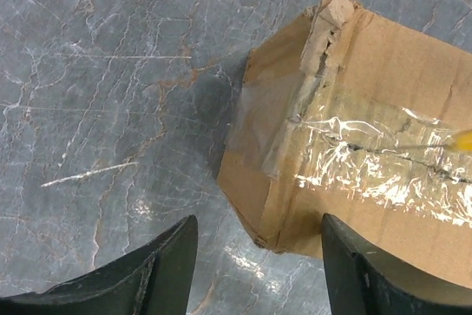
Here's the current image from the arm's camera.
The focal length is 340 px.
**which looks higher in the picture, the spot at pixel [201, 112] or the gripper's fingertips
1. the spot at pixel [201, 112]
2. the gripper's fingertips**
1

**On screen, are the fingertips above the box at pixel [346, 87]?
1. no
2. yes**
1

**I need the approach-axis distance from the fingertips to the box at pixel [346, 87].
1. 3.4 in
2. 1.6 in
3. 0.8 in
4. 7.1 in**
2

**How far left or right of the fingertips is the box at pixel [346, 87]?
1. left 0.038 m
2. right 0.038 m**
2

